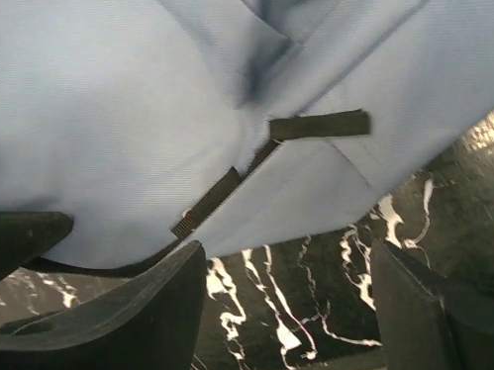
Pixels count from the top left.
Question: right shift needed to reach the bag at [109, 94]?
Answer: no

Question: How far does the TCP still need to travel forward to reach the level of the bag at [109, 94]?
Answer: 0.107 m along the approach axis.

